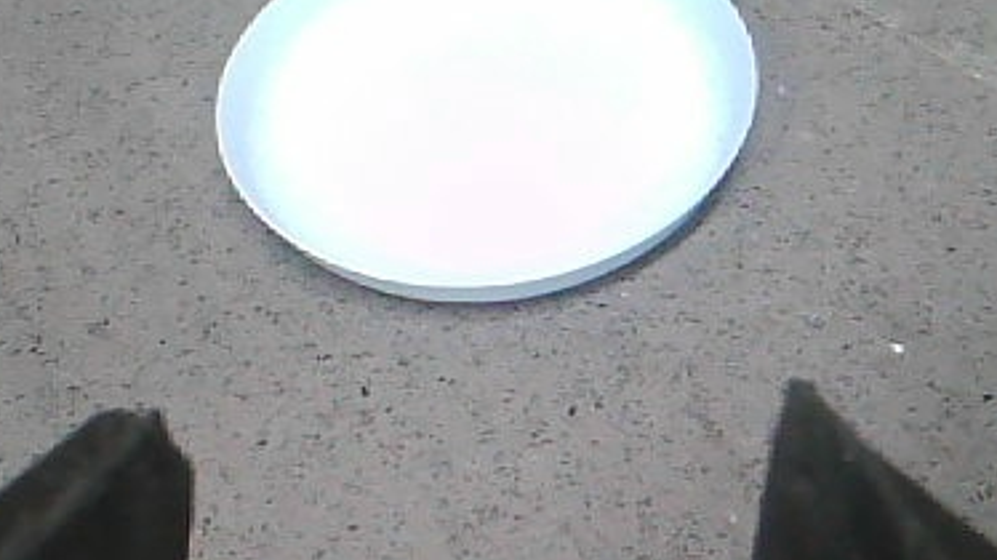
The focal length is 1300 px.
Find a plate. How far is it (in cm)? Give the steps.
Pixel: (481, 108)
Opposite edges: (217, 106), (755, 106)
Size in pixels = 755 - 217 = 538 px
Actual size ≈ 18.2 cm
Depth = focal length · actual size / size in pixels = 1300 · 18.2 / 538 = 44.0 cm
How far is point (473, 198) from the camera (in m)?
0.429
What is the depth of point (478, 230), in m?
0.419
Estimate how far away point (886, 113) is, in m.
0.443
